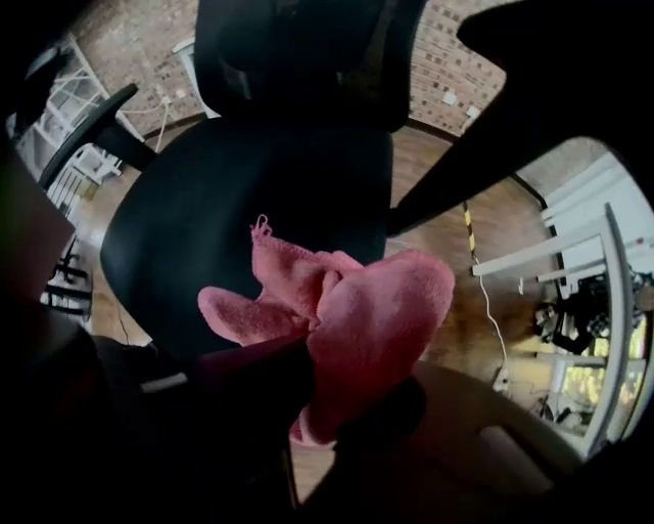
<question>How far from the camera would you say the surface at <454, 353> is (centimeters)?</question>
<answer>Maybe 52.9 cm.</answer>
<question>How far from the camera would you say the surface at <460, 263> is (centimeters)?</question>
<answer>Maybe 66.4 cm.</answer>
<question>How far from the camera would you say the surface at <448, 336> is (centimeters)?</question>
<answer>Maybe 55.5 cm.</answer>
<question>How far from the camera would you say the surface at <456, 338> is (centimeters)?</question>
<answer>Maybe 55.1 cm.</answer>
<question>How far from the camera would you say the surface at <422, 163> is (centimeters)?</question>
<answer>Maybe 84.7 cm.</answer>
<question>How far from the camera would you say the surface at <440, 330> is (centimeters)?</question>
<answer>Maybe 56.4 cm.</answer>
